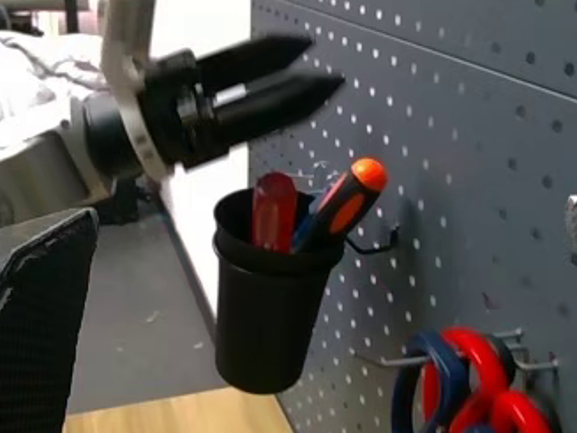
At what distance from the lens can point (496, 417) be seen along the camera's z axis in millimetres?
313

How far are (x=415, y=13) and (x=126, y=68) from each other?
173 millimetres

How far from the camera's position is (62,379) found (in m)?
0.088

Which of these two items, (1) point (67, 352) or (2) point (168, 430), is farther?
(2) point (168, 430)

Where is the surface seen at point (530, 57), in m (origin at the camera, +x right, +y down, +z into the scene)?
(0.109, -0.072, 0.314)

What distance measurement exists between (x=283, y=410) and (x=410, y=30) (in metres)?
0.412

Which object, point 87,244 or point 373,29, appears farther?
point 373,29

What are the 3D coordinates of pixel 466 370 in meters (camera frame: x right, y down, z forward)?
(0.082, 0.071, 0.328)

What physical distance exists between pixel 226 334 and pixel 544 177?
230 millimetres

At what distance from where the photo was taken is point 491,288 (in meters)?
0.367

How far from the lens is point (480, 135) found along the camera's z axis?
357 mm

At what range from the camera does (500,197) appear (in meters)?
0.348

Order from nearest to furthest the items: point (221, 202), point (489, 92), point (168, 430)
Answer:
point (489, 92), point (221, 202), point (168, 430)

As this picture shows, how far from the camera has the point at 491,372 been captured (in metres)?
0.320

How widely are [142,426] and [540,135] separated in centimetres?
48.5

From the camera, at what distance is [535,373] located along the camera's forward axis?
331mm

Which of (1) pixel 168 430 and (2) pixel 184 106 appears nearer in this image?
(2) pixel 184 106

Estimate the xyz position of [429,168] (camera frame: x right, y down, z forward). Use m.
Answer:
(0.083, -0.029, 0.412)

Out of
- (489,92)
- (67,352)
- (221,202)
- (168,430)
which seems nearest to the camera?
(67,352)

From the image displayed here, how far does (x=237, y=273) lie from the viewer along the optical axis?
0.417 m

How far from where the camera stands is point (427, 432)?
1.137ft

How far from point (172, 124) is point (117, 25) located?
5.7cm

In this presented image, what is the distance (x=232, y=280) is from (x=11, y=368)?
35.2cm
